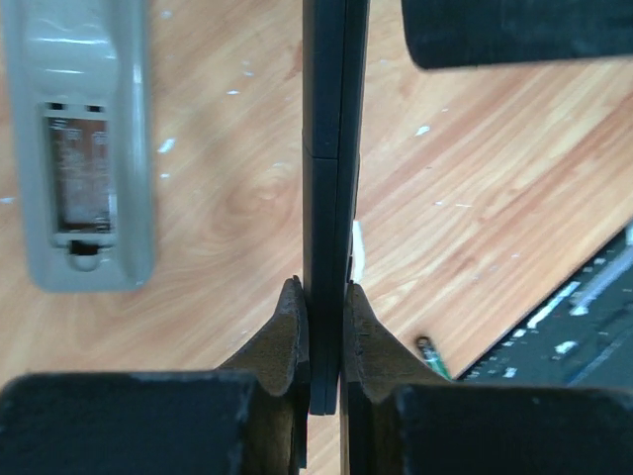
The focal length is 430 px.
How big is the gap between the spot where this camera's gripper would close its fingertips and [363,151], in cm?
9.2

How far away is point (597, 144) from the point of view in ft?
0.81

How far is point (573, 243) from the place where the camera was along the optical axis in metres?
0.26

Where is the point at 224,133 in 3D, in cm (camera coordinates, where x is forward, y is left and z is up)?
(19.8, 4.2, 4.8)

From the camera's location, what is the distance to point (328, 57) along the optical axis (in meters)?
0.08

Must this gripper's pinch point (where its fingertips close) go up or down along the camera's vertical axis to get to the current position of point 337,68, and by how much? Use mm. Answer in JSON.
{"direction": "up", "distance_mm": 51}

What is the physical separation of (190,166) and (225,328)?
0.273 ft

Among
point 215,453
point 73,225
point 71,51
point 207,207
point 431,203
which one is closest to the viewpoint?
point 215,453

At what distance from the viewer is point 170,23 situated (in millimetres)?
183

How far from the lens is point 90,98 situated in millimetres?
164

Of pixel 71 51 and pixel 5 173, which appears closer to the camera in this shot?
pixel 71 51

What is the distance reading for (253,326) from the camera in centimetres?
22.5

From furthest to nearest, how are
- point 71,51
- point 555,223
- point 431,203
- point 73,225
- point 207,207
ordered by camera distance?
point 555,223, point 431,203, point 207,207, point 73,225, point 71,51

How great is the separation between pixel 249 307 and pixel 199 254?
0.123 ft

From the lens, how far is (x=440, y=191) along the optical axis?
23.0 centimetres

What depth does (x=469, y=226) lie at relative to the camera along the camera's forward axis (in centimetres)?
23.9

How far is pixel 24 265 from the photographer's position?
0.19m

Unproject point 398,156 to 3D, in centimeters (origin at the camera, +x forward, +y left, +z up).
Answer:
(22.0, -4.2, 4.2)

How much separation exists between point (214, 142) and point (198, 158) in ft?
0.04

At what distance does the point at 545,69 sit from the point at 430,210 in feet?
0.32

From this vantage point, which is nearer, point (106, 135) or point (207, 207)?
point (106, 135)

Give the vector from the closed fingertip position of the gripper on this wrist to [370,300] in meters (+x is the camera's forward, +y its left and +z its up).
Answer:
(0.088, -0.026, -0.016)

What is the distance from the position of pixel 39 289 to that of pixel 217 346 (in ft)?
0.28

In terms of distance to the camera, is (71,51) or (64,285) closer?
(71,51)

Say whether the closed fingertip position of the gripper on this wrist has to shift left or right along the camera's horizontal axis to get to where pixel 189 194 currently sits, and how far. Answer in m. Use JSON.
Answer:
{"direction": "left", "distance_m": 0.064}

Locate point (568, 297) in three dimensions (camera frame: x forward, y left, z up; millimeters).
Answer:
(270, -164, -39)

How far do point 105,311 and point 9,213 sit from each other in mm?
59
